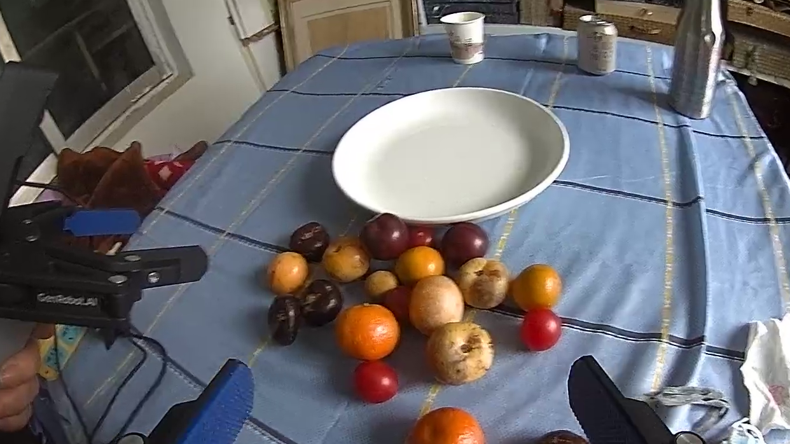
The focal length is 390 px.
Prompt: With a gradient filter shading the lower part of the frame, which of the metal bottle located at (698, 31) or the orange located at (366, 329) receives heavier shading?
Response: the orange

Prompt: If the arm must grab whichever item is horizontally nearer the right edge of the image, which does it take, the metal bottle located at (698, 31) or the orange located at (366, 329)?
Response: the metal bottle

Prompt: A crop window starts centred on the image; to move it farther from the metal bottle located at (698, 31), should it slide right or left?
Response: left

